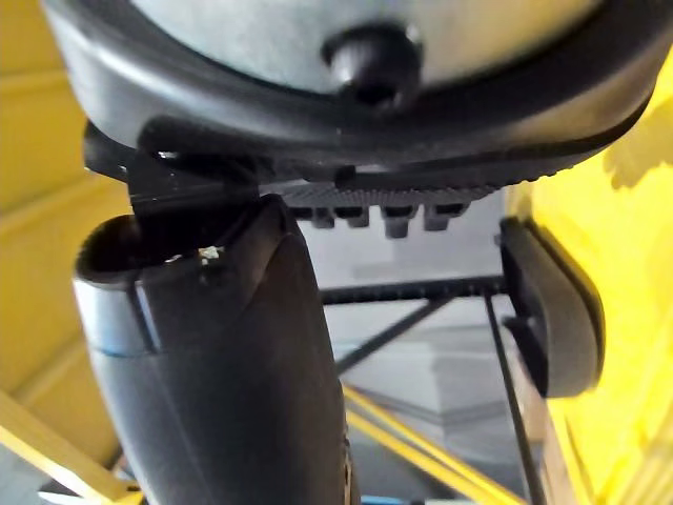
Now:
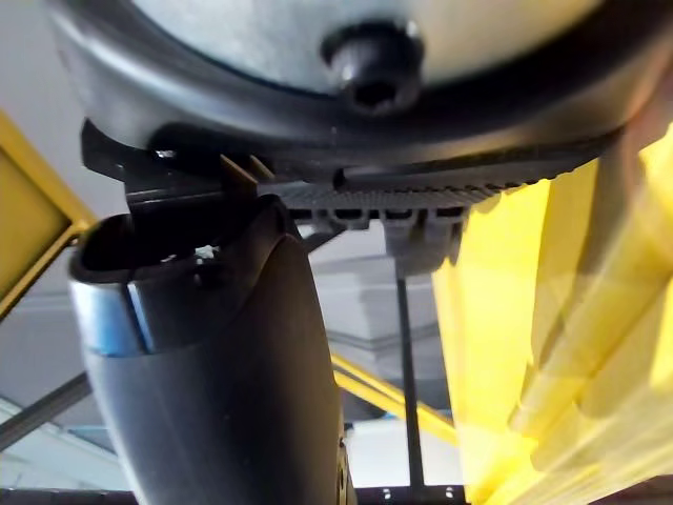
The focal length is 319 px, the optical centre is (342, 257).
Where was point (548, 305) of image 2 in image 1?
[610, 342]
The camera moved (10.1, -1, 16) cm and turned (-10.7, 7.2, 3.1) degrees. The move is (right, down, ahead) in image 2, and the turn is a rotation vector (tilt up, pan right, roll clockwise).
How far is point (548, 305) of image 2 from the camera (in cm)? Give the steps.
Match in image 1: (610, 342)
Lens distortion: small
With the camera's turn undone = (610, 342) rotated by (10.7, -7.2, -3.1) degrees = (544, 264)
Disparity in y = 264 − 305 = -41 px
Pixels from centre = 264 − 257 = 7 px
Depth = (focal length × move down − pixels from centre × move ahead) ÷ disparity = (319 × (-1) − 7 × 16) ÷ (-41) = (-319 − 112) ÷ (-41) = -431 ÷ (-41) = 10.5 cm
